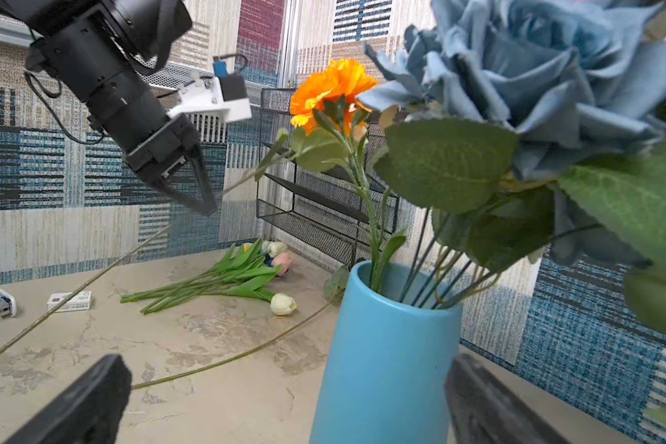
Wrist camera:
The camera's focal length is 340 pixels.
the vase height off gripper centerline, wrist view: 12 cm down
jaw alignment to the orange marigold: 5 cm to the right / 3 cm up
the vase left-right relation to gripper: right
